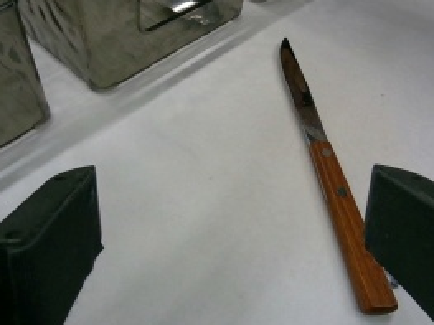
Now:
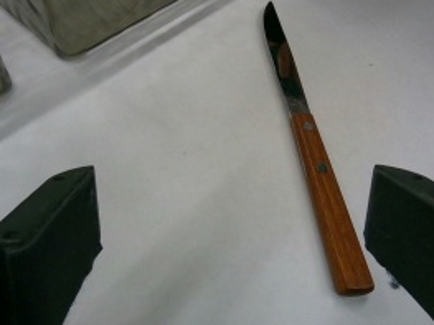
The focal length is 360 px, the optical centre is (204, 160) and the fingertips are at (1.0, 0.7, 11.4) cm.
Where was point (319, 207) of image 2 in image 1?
[340, 228]
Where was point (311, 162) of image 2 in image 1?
[330, 186]
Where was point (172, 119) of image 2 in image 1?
[197, 146]
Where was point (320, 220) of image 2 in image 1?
[342, 241]
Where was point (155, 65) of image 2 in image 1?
[181, 96]
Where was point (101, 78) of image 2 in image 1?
[131, 109]
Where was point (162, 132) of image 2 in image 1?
[189, 159]
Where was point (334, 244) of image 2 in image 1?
[356, 264]
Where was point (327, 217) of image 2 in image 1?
[348, 238]
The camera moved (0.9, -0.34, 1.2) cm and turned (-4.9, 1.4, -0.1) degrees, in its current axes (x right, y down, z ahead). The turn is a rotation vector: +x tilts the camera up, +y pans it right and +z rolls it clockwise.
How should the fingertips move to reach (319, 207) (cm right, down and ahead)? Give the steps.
Same point in image 1: (340, 228)
Lens distortion: small, but the shift is too small to rely on once the turn is undone
Depth by eye ≈ 17.5 cm
Right of the camera = (x − centre x) × depth ÷ focal length = (319 − 204) × 17.5 ÷ 360 = 5.6 cm
Down from the camera = (y − centre y) × depth ÷ focal length = (207 − 160) × 17.5 ÷ 360 = 2.3 cm
From the fingertips = (right, down, depth) − fingertips = (5.6, 2.3, 17.5) − (1.0, 0.7, 11.4) = (4.6, 1.6, 6.1) cm
Would closing now pinch that exact spot? no
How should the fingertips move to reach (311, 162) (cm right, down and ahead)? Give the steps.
Same point in image 1: (330, 186)
Lens distortion: small
Without the rotation = (330, 186) rotated by (4.9, -1.4, 0.1) degrees = (320, 155)
Shift in x = 320 − 311 = 9 px, too small to triangulate
Depth by eye ≈ 18.7 cm
Right of the camera = (x − centre x) × depth ÷ focal length = (311 − 204) × 18.7 ÷ 360 = 5.6 cm
Down from the camera = (y − centre y) × depth ÷ focal length = (162 − 160) × 18.7 ÷ 360 = 0.1 cm
From the fingertips = (right, down, depth) − fingertips = (5.6, 0.1, 18.7) − (1.0, 0.7, 11.4) = (4.6, -0.6, 7.3) cm
Would closing now pinch that exact spot? no
